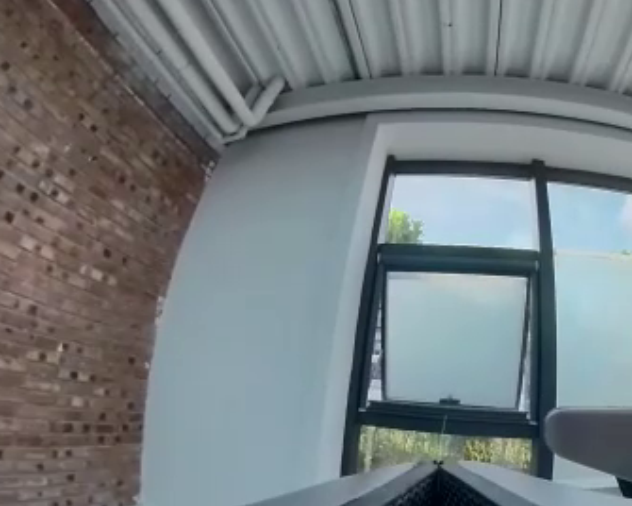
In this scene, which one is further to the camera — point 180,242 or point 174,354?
point 180,242

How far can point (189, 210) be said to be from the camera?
1.921 meters

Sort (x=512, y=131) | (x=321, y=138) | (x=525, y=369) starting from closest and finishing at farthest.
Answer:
(x=525, y=369) < (x=512, y=131) < (x=321, y=138)

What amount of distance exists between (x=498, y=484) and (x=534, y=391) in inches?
50.95

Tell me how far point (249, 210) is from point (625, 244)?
2142 millimetres

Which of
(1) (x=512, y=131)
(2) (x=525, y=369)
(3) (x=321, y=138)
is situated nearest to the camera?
(2) (x=525, y=369)

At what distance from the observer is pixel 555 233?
1.195 m

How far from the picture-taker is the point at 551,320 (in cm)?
95.1

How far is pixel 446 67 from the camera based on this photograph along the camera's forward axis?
4.707 feet

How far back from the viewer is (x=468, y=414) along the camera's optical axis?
98.5 cm

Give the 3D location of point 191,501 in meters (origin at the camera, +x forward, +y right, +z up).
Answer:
(1.137, -0.727, -1.123)

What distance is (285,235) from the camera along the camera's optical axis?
1497 millimetres

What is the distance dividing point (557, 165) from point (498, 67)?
678 millimetres

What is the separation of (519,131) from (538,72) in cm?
38.3

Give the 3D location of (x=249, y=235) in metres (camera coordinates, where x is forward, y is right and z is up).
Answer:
(1.615, -0.346, 0.097)

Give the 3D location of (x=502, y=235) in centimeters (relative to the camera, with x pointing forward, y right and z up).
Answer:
(135.7, 99.5, 14.4)

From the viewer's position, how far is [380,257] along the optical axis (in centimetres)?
148.9

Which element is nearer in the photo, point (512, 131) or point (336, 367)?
point (336, 367)

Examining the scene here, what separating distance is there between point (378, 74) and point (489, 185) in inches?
37.29

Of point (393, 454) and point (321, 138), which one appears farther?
point (321, 138)

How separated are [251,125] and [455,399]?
78.19 inches

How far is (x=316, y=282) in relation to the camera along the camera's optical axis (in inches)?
50.75

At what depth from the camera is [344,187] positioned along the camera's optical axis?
1.482m
